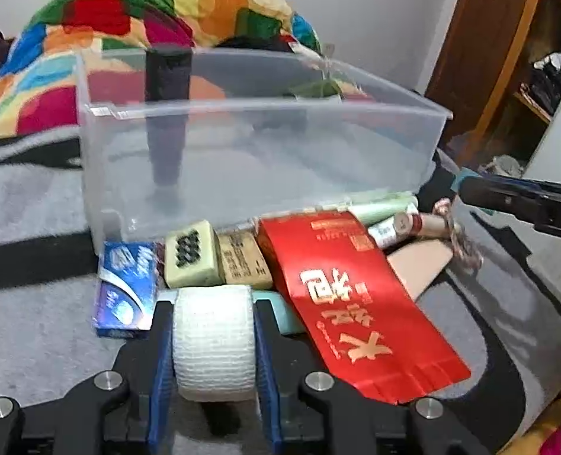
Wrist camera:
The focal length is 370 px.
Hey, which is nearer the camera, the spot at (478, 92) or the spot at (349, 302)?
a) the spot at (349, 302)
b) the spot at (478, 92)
a) the spot at (349, 302)
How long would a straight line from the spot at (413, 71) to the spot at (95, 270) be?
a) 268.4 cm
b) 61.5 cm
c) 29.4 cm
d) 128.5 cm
a) 268.4 cm
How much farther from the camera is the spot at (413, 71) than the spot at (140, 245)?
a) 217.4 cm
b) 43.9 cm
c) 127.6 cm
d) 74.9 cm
a) 217.4 cm
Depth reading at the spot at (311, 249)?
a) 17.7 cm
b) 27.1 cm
a) 17.7 cm
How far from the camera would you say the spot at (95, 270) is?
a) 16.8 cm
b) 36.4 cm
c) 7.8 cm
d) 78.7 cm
a) 16.8 cm
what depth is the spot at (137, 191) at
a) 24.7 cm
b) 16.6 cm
b) 16.6 cm
